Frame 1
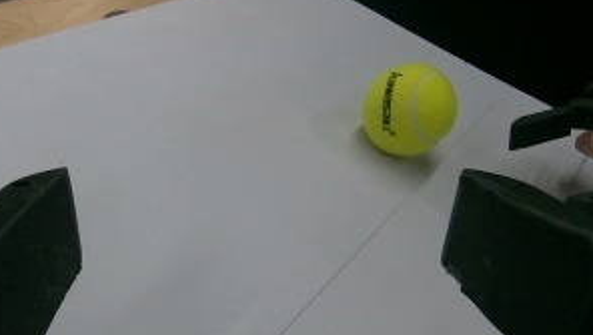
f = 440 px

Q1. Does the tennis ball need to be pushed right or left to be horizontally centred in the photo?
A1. left

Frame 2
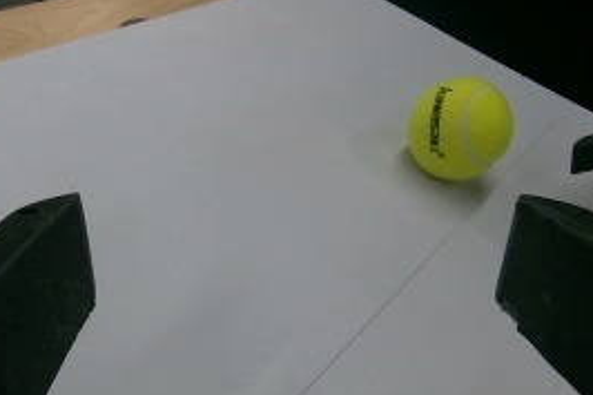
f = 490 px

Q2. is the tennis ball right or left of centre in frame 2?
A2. right

